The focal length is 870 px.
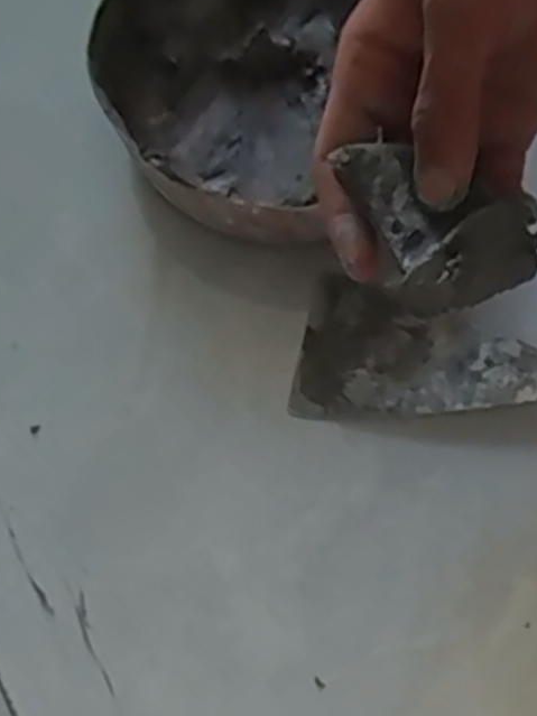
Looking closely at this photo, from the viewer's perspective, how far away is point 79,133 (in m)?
0.707

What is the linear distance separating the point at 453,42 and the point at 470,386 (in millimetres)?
150

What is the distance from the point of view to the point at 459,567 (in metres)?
0.360

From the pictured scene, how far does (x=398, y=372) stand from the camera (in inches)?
15.66

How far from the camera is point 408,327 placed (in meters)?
0.406

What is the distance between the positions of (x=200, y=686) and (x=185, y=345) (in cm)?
15.5

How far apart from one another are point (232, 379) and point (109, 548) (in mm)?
95

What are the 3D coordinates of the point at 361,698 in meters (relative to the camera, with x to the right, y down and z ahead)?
(0.038, 0.142, 0.344)

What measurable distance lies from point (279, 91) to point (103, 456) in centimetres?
20.3

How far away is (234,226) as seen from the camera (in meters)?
0.421

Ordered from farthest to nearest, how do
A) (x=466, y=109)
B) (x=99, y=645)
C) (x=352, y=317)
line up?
(x=352, y=317), (x=99, y=645), (x=466, y=109)

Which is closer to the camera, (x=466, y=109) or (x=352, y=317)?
(x=466, y=109)

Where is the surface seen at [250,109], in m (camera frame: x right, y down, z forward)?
(-0.007, -0.119, 0.463)

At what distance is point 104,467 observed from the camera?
397mm

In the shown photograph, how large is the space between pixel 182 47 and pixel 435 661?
1.052ft

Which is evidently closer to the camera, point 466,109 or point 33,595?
point 466,109

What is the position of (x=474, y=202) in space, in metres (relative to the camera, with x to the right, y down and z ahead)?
(0.072, -0.053, 0.313)

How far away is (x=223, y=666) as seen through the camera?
35.4 centimetres

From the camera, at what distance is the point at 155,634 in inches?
14.27

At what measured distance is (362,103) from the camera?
327 millimetres

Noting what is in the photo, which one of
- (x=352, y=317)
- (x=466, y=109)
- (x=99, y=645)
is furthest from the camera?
(x=352, y=317)

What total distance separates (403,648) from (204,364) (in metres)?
0.157
